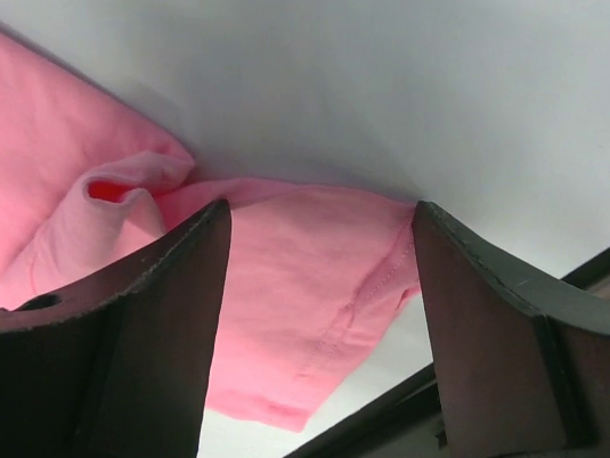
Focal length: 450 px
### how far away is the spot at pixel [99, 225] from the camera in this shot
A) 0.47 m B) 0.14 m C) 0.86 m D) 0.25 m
B

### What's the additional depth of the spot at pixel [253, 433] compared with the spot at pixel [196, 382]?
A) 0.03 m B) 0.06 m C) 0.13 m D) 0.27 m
C

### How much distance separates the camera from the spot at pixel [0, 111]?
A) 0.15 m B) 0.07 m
A

